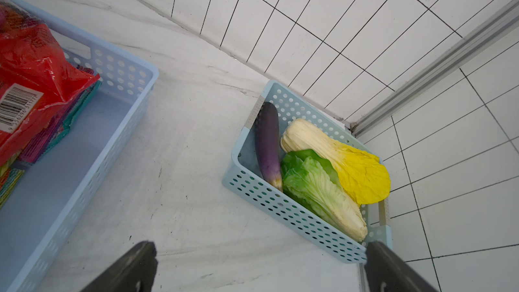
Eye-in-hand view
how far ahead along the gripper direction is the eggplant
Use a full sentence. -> The forward offset of the eggplant from the gripper's fingertips along the gripper's pointing direction is 0.295 m.
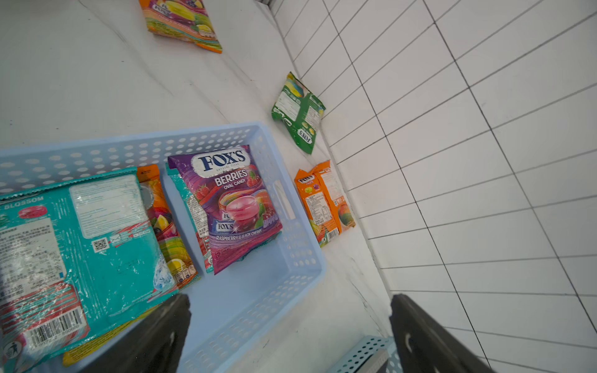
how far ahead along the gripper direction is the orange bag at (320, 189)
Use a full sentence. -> The forward offset of the orange bag at (320, 189) from the gripper's fingertips along the gripper's pointing direction is 0.349 m.
